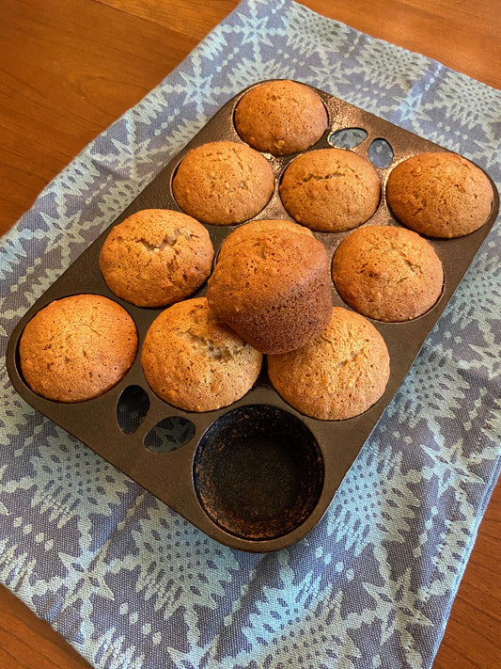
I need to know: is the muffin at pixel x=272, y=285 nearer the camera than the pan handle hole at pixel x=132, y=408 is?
yes

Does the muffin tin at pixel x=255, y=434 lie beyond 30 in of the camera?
no

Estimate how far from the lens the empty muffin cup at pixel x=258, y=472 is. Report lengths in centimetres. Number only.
38.3

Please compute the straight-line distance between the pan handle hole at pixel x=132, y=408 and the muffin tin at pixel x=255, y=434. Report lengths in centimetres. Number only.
6.9

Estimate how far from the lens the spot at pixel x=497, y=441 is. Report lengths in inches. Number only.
15.7

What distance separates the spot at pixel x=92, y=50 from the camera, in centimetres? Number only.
53.5

